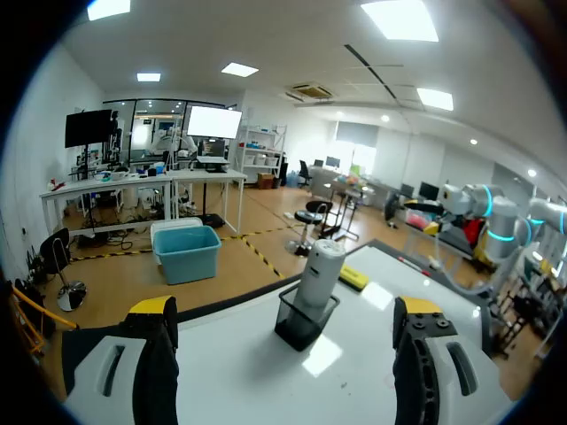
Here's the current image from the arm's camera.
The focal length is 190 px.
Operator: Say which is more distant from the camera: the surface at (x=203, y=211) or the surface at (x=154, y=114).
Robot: The surface at (x=154, y=114) is farther.
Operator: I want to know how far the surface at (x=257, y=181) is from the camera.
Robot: 15.8 feet, roughly.
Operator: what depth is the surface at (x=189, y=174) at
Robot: The depth is 5.4 feet.
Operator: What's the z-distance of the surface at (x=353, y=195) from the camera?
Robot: Its depth is about 6.8 feet.
